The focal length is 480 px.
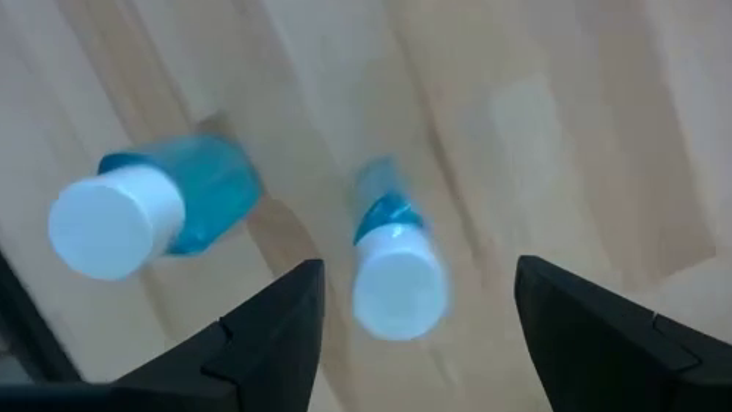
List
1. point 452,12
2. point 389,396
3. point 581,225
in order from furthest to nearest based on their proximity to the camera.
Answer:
point 389,396 → point 581,225 → point 452,12

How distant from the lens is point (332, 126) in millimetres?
194

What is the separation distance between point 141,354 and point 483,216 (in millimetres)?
167

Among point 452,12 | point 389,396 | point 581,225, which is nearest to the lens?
point 452,12

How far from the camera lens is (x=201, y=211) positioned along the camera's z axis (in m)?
0.130

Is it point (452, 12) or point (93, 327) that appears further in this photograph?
point (93, 327)

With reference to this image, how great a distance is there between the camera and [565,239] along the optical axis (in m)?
0.203

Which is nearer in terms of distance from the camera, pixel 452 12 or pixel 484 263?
pixel 452 12

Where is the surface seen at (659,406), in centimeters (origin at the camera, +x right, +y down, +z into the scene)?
(3.8, 2.6, 6.1)

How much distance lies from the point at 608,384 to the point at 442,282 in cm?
3.9

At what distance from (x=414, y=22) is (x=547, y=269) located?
4.78 inches

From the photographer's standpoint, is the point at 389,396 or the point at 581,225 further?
the point at 389,396

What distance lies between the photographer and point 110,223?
0.104 meters

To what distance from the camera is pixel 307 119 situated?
0.634 ft

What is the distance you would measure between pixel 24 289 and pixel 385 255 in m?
0.185

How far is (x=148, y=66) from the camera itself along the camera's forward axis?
18.9 cm

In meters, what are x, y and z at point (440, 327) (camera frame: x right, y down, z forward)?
(0.034, 0.055, 0.215)

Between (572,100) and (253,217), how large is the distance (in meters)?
0.141

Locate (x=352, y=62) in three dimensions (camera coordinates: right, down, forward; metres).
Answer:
(-0.005, -0.056, 0.187)

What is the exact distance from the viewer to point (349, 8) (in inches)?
7.17

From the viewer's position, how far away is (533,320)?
3.79 inches

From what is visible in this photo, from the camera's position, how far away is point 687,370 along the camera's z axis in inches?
2.32

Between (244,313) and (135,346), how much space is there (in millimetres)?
174
